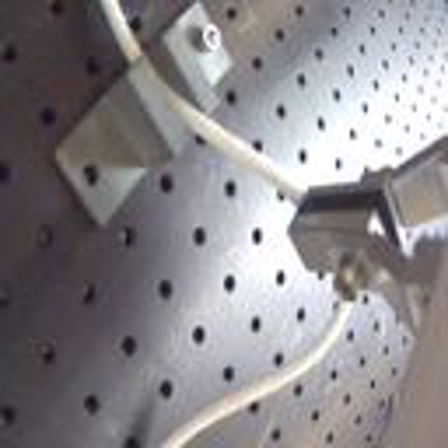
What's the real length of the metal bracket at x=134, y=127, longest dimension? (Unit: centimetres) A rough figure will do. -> About 4 centimetres.
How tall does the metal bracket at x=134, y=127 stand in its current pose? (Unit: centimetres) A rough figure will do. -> About 3 centimetres.
